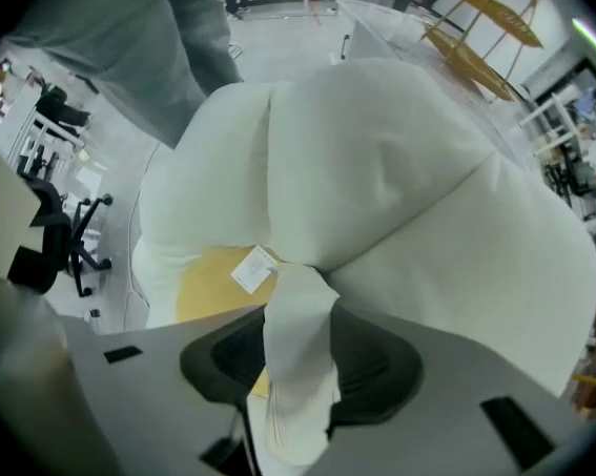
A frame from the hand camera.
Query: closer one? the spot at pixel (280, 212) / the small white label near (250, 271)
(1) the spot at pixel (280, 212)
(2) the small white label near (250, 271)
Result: (1) the spot at pixel (280, 212)
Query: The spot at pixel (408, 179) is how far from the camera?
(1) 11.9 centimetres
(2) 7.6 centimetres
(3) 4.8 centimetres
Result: (1) 11.9 centimetres
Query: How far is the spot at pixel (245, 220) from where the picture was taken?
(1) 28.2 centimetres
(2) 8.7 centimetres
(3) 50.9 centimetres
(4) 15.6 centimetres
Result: (1) 28.2 centimetres
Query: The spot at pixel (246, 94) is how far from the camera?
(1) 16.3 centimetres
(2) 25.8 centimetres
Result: (1) 16.3 centimetres
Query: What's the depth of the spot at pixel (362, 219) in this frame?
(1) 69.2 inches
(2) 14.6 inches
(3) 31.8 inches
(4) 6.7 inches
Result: (4) 6.7 inches
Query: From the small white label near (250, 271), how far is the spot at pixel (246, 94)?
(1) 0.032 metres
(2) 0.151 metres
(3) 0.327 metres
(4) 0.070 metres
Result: (3) 0.327 metres
